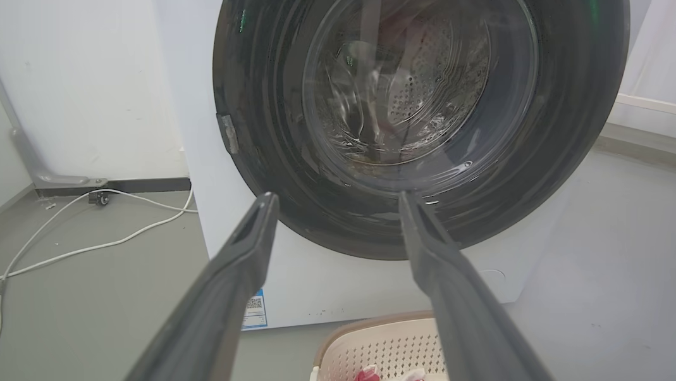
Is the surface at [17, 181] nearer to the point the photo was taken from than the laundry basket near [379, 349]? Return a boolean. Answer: False
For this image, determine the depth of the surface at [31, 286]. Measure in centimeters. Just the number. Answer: 75.5
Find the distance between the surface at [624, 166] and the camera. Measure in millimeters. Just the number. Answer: 1266
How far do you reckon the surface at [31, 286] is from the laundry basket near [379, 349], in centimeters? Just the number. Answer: 86.2
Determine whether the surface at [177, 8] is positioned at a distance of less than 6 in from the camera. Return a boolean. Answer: False
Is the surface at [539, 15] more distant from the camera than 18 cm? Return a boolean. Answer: True
